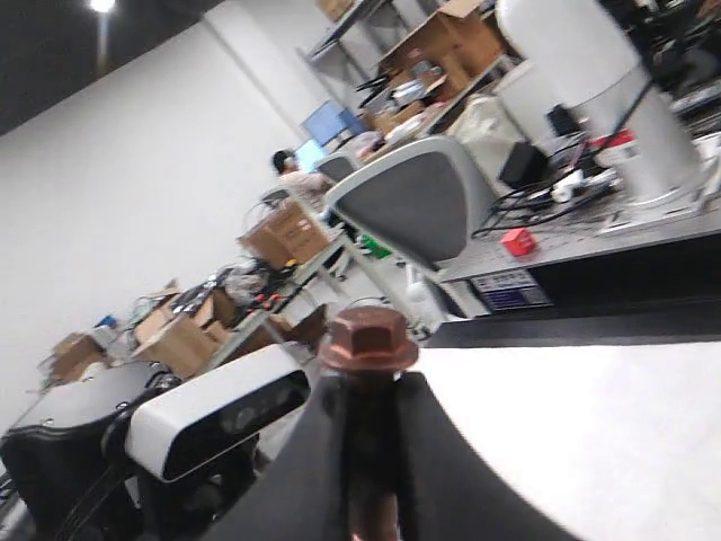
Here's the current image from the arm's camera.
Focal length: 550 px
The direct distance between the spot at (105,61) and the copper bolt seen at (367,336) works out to 4.792 m.
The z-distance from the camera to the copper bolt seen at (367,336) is 0.102 m.
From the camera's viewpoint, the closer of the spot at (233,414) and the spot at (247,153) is the spot at (233,414).
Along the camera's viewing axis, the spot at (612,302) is 0.680 m out.
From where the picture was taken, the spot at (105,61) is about 4.239 m away.
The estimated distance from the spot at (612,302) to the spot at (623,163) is 0.167 m.
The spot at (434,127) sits 3.593 m from the camera.
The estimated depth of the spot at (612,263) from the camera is 0.666 m.
